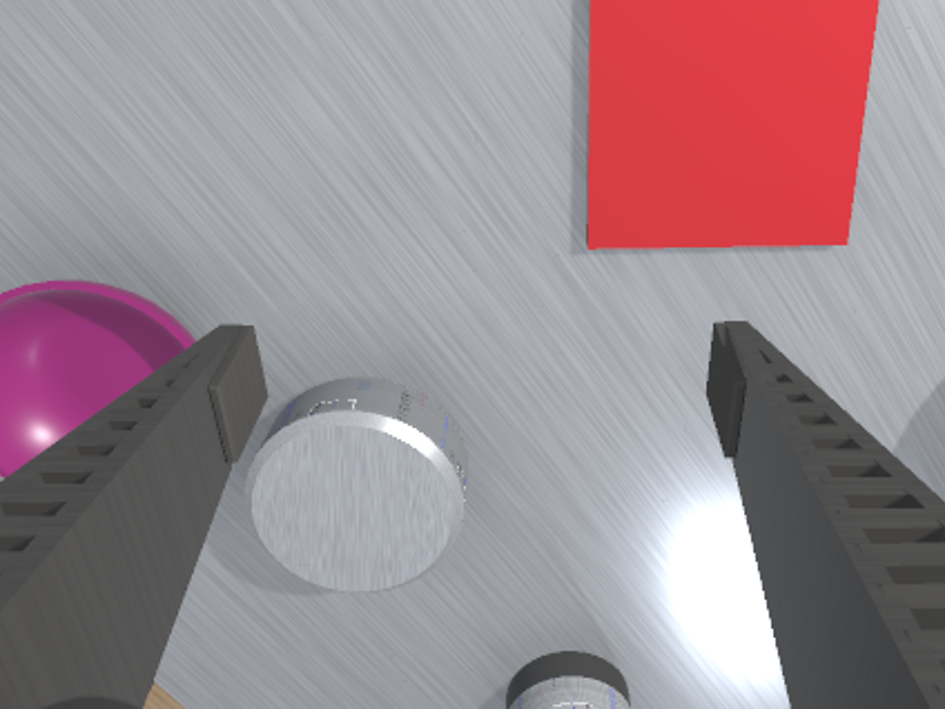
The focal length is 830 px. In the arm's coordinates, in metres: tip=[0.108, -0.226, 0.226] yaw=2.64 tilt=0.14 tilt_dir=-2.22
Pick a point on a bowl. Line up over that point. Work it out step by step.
Bowl: pixel (63, 362)
Where the gripper would land: (504, 151)
Offset right in the image ≈ -0.175 m
Offset up in the image ≈ -0.081 m
Image right, in the arm's axes = (cos(yaw), sin(yaw)) = (cos(2.64), sin(2.64)) = (-0.877, 0.481)
Image up, in the arm's axes = (-sin(yaw), cos(yaw)) = (-0.481, -0.877)
Move = offset right × image right + offset up × image up = -0.175 × (-0.877, 0.481) + (-0.081) × (-0.481, -0.877) = (0.192, -0.013) m
New position = tip + move = (0.108, -0.226) + (0.192, -0.013) = (0.300, -0.239) m
Length of the move = √(0.192² + (-0.013)²) = 0.192 m
Lined up to begin with (within 0.02 m)? 0.192 ≥ 0.02, so no
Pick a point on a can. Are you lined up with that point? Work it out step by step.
Can: pixel (359, 484)
Where the gripper would land: (504, 151)
Offset right in the image ≈ -0.058 m
Offset up in the image ≈ -0.119 m
Image right, in the arm's axes = (cos(yaw), sin(yaw)) = (cos(2.64), sin(2.64)) = (-0.877, 0.481)
Image up, in the arm's axes = (-sin(yaw), cos(yaw)) = (-0.481, -0.877)
Move = offset right × image right + offset up × image up = -0.058 × (-0.877, 0.481) + (-0.119) × (-0.481, -0.877) = (0.108, 0.076) m
New position = tip + move = (0.108, -0.226) + (0.108, 0.076) = (0.216, -0.150) m
Length of the move = √(0.108² + 0.076²) = 0.132 m
Lined up (within 0.02 m)? 0.132 ≥ 0.02, so no
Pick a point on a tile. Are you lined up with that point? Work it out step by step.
Tile: pixel (727, 103)
Where the gripper would land: (504, 151)
Offset right in the image ≈ 0.080 m
Offset up in the image ≈ 0.018 m
Image right, in the arm's axes = (cos(yaw), sin(yaw)) = (cos(2.64), sin(2.64)) = (-0.877, 0.481)
Image up, in the arm's axes = (-sin(yaw), cos(yaw)) = (-0.481, -0.877)
Move = offset right × image right + offset up × image up = 0.080 × (-0.877, 0.481) + 0.018 × (-0.481, -0.877) = (-0.079, 0.023) m
New position = tip + move = (0.108, -0.226) + (-0.079, 0.023) = (0.029, -0.203) m
Length of the move = √((-0.079)² + 0.023²) = 0.082 m
Lined up (within 0.02 m)? 0.082 ≥ 0.02, so no
